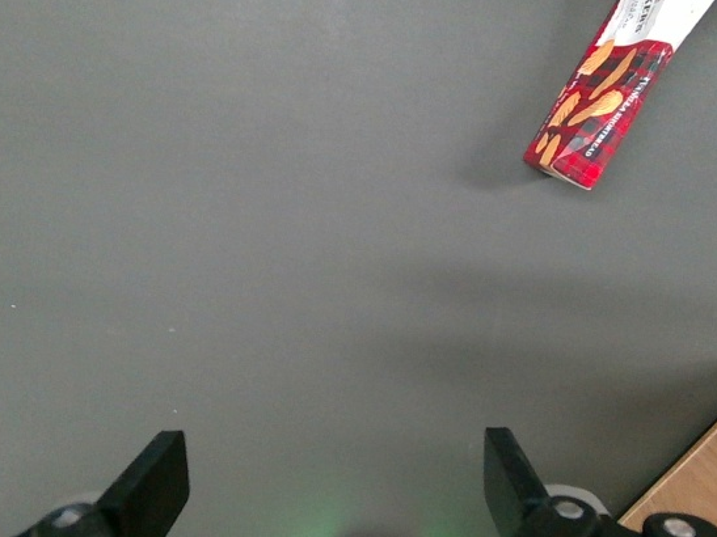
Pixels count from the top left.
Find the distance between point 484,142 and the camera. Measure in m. Around 0.517 metres.
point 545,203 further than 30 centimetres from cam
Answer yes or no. yes
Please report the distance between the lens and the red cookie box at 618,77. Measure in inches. About 16.1 inches.
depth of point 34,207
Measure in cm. It's roughly 59.0 centimetres from the lens.
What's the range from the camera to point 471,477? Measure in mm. It's roughly 625 millimetres from the lens.
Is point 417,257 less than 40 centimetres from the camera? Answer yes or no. no
